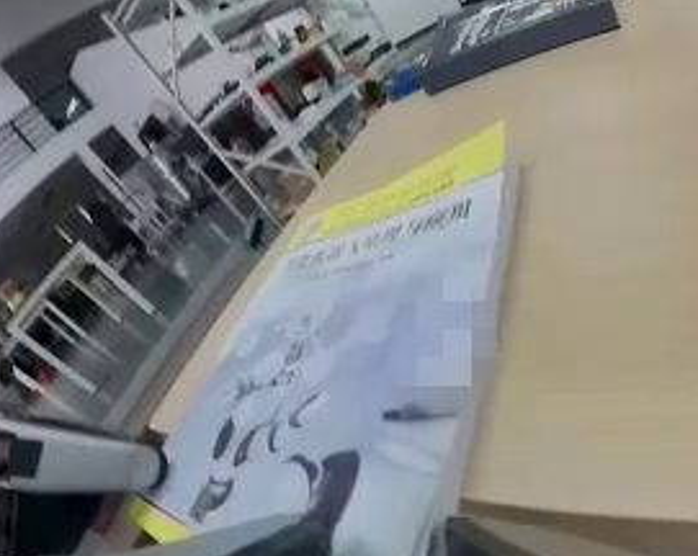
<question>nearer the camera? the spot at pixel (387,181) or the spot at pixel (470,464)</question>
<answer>the spot at pixel (470,464)</answer>
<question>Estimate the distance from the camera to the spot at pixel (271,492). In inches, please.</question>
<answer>approximately 5.8in</answer>
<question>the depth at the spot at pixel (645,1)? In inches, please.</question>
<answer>approximately 14.4in</answer>
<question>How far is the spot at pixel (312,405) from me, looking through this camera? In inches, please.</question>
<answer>approximately 6.8in</answer>
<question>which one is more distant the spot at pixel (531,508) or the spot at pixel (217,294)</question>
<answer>the spot at pixel (217,294)</answer>
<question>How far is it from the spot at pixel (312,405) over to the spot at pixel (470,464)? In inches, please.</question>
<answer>approximately 3.2in</answer>
